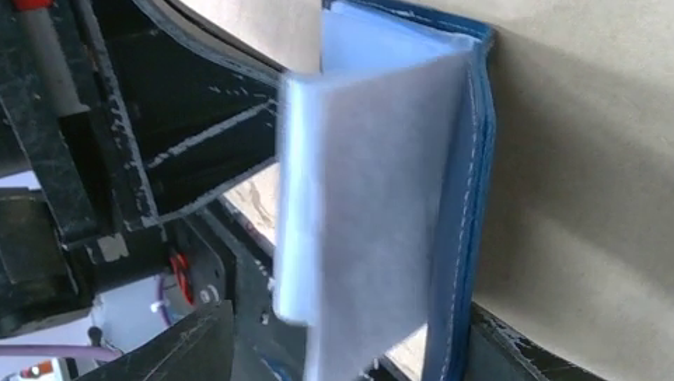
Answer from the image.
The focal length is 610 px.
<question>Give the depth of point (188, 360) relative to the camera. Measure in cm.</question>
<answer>Maybe 10.4cm.</answer>
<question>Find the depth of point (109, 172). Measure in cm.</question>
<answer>It's about 18.2cm away.</answer>
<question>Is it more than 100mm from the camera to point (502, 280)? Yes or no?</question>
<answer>yes</answer>
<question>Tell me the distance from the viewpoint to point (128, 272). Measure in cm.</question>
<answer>Depth: 41.3cm.</answer>
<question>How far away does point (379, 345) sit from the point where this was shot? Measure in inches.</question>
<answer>Looks like 6.1in.</answer>
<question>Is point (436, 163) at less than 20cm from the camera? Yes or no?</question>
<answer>yes</answer>
